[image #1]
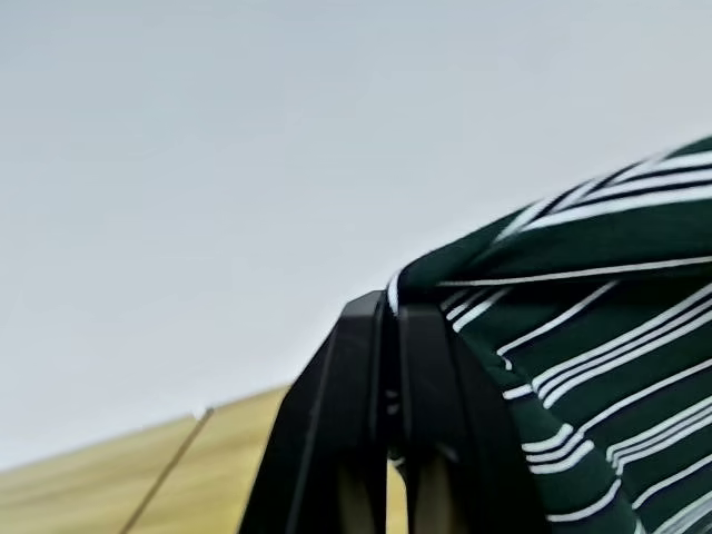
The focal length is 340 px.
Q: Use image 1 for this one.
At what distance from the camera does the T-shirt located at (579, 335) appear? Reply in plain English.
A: I'd say 0.098 m.
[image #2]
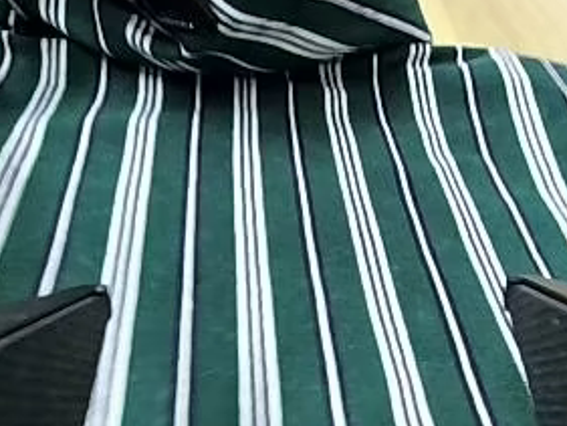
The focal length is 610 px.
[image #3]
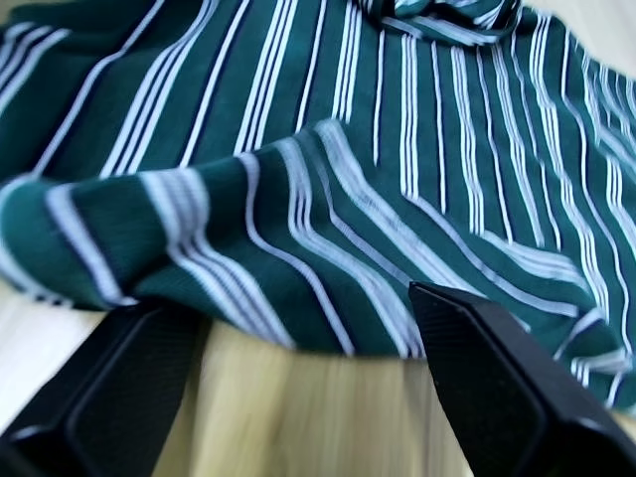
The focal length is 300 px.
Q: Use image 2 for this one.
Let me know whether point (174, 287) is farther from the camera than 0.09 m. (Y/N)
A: Y
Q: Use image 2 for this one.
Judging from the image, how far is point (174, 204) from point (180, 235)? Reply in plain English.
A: About 0.012 m apart.
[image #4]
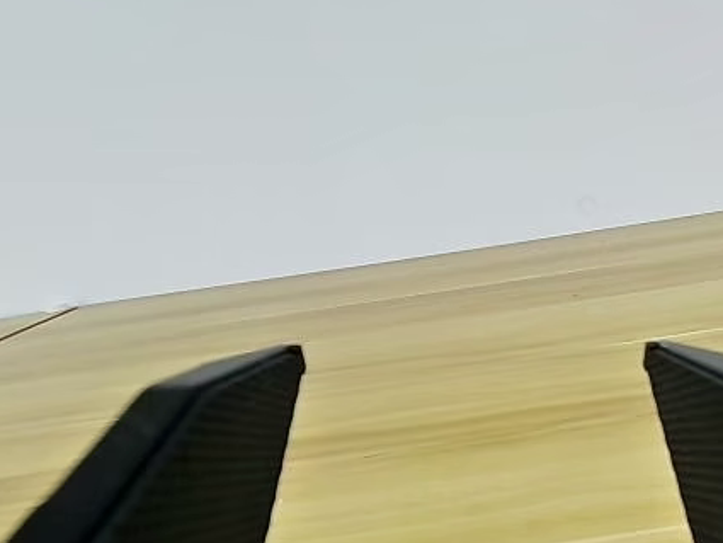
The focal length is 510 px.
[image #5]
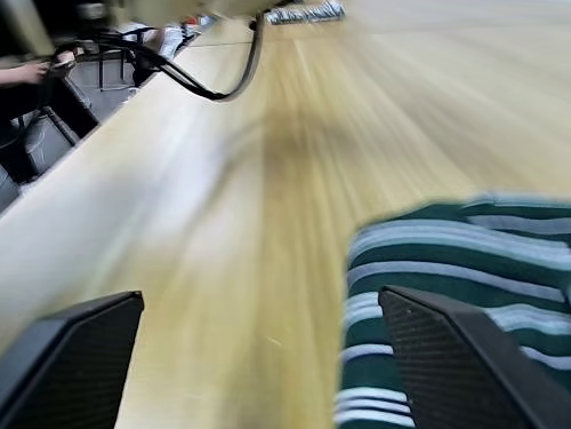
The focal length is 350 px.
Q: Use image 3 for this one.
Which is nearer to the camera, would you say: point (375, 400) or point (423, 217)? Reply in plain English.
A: The nearer one is point (375, 400).
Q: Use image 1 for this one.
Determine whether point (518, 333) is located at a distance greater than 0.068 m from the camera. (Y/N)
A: Y
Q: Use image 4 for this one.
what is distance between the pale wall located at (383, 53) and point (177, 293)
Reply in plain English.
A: I get 0.382 m.
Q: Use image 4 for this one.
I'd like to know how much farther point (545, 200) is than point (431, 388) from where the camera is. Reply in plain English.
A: That's about 0.303 m.
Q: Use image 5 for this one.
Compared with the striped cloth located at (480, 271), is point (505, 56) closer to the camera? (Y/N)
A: N
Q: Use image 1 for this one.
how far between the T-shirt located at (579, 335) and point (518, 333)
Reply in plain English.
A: Roughly 0.017 m.
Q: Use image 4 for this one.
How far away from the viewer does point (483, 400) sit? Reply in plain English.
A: 0.292 m or so.
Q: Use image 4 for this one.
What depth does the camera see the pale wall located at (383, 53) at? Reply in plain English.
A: Roughly 0.608 m from the viewpoint.
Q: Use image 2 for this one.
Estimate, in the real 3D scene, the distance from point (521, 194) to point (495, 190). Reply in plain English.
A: 0.009 m or so.
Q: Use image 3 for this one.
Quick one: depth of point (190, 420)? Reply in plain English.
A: Roughly 0.086 m from the viewpoint.
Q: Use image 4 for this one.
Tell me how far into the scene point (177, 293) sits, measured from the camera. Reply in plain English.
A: Maybe 0.691 m.
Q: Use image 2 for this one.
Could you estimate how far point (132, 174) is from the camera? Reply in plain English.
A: About 0.196 m from the camera.
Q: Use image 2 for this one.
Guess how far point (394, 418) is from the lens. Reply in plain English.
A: Estimated at 0.142 m.
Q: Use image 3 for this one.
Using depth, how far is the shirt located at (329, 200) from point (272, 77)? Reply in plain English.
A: About 0.067 m.
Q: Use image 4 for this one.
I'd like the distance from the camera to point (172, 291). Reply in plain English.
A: That's 0.694 m.
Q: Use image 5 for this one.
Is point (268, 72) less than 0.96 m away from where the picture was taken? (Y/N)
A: Y
